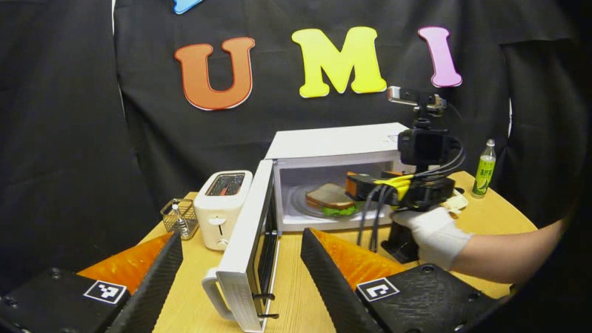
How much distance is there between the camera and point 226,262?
8.37 inches

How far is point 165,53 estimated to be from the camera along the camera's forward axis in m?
0.662

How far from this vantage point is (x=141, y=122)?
0.735 meters

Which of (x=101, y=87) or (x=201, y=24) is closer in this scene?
(x=101, y=87)

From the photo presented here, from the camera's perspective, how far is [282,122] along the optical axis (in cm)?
81.5

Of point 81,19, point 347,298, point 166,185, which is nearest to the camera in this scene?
point 347,298

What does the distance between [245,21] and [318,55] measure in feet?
0.977

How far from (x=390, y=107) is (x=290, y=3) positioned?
56.8cm

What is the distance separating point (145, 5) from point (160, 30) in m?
0.163

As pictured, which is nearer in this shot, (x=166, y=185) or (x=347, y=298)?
(x=347, y=298)

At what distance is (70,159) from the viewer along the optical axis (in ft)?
1.656

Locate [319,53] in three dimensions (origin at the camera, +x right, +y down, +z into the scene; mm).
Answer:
(101, -445, 747)

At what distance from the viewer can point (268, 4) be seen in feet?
2.165

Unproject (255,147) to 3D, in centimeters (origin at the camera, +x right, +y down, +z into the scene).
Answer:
(-14.4, -7.7, 82.8)

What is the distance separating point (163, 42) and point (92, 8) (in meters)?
0.348

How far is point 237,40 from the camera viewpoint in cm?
69.5

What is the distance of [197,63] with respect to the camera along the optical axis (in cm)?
69.9
